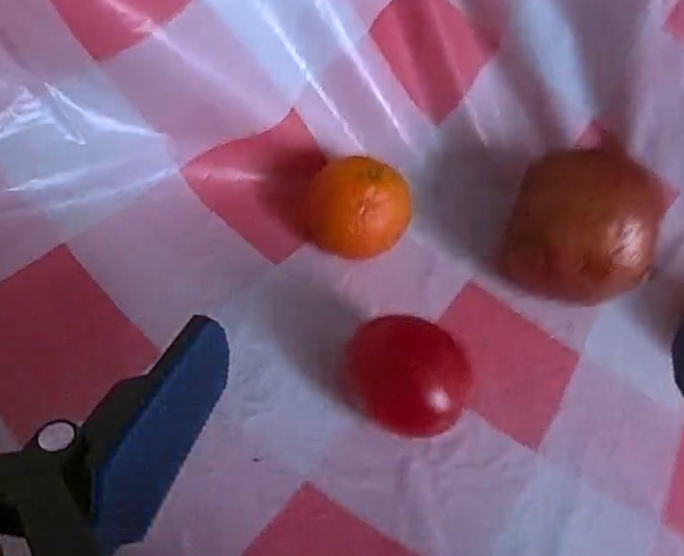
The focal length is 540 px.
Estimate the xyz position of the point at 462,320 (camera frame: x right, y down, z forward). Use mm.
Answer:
(46, 17, 207)

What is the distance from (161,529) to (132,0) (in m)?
0.159

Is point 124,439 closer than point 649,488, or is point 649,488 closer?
point 124,439

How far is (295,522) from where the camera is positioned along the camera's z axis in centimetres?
14.4

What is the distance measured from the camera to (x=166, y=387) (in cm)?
9.4

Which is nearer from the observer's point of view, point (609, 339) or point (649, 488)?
point (649, 488)

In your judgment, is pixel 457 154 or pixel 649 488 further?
pixel 457 154

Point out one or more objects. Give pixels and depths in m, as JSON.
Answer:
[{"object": "small red fruit", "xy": [407, 376], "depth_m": 0.156}, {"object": "large brownish-red fruit", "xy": [582, 225], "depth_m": 0.185}]

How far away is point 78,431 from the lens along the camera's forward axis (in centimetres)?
8.0

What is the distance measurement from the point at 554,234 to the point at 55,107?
0.609 feet

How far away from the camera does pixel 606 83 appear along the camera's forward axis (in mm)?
209

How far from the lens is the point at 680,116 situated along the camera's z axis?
19.7 cm

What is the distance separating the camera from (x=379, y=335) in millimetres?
163

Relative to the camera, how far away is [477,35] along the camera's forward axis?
230mm

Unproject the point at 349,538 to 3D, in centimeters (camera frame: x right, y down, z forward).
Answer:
(-0.1, 7.6, 14.5)

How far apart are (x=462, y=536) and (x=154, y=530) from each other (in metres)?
0.089

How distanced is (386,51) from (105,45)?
0.407ft

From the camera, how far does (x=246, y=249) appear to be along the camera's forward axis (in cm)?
20.2
